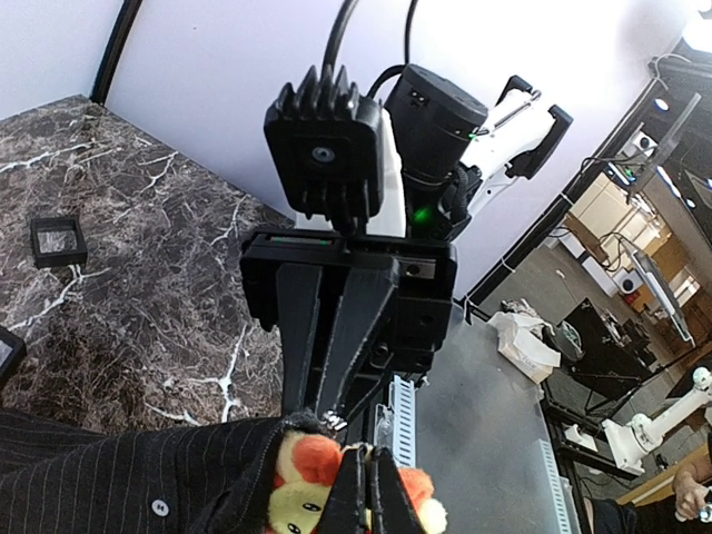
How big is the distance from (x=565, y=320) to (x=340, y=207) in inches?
148.06

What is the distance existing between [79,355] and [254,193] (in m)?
0.553

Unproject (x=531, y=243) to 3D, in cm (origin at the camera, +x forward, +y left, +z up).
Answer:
(77.4, -39.2, 4.5)

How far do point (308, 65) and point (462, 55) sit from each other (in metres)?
0.288

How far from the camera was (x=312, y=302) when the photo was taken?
149 millimetres

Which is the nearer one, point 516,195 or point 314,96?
point 314,96

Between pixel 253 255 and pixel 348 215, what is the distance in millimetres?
52

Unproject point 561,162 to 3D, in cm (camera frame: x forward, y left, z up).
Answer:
(69.4, -43.5, 21.0)

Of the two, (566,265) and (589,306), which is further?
(566,265)

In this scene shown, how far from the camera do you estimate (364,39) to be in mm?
620

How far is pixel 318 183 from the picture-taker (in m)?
0.129

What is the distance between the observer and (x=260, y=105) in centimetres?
70.4

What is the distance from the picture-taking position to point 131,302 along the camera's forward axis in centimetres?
40.6

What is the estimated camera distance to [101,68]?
2.145ft

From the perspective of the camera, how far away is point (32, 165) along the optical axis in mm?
434

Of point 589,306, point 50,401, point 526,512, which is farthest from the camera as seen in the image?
point 589,306

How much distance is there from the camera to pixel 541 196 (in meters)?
0.738

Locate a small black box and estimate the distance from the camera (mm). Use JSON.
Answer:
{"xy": [59, 240], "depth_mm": 388}
